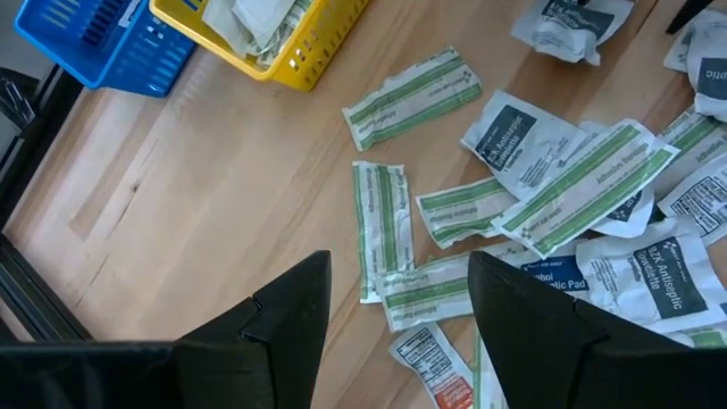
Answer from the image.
How far back from the lens is pixel (685, 99), in cm? No need to be exact.
Answer:
Approximately 19 cm
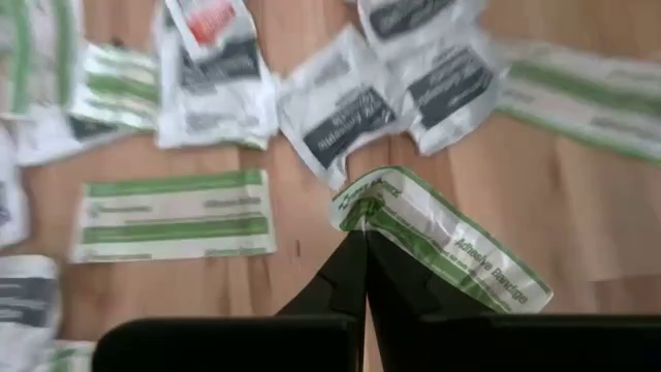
How far back from the lens is pixel (369, 66), in cm? No need to be exact.
Answer:
Approximately 14 cm
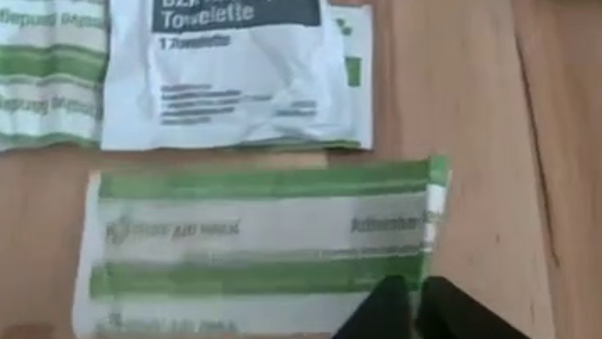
How far back from the lens is pixel (163, 253), in cm? No need to be exact.
Answer:
Approximately 10 cm
